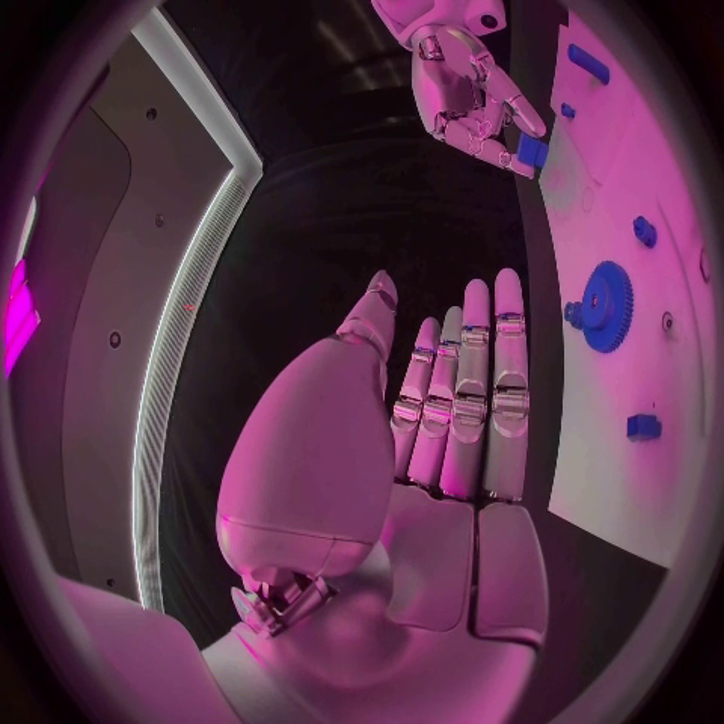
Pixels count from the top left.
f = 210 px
sensor-to-spot at x=394, y=239 distance (cm) = 62.0
closest between the spot at x=249, y=308 and the spot at x=472, y=198 = spot at x=472, y=198
the spot at x=273, y=275 depth from viewpoint (cm) = 76.9
range to the spot at x=246, y=175 (cm) = 99.7
measured depth of the spot at x=450, y=204 (cm) = 57.7
the spot at x=207, y=421 camera range (cm) = 76.0
true distance the spot at x=207, y=421 to the spot at x=249, y=308 (cm) = 46.6
